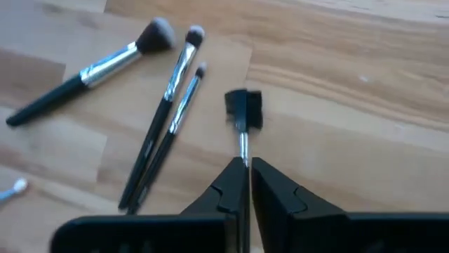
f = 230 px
**Question:** How far apart are the fingertips and the flat-headed brush at pixel (244, 120)?
**Answer:** Approx. 1.7in.

